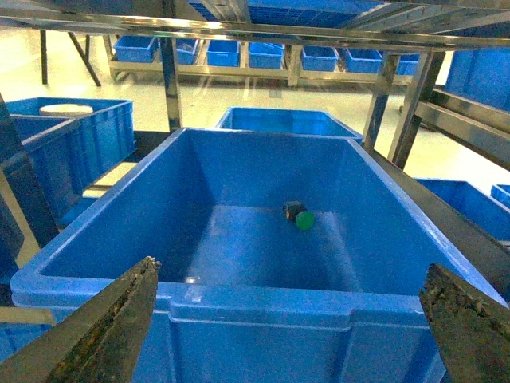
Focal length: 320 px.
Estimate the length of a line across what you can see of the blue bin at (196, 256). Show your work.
True size ~ 34.6 cm
Edge pixels: (36, 256), (462, 256)
Size in pixels = 462 - 36 = 426 px
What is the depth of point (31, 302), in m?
0.215
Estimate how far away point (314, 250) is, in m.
0.582
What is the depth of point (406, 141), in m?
1.009
